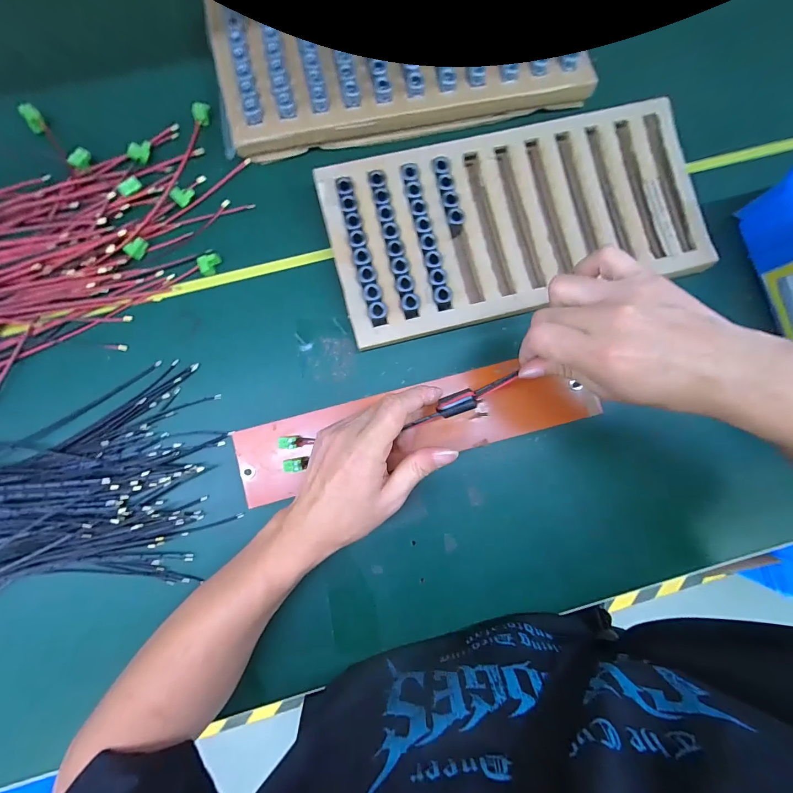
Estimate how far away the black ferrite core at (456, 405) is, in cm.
30.3
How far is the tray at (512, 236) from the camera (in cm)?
36.8
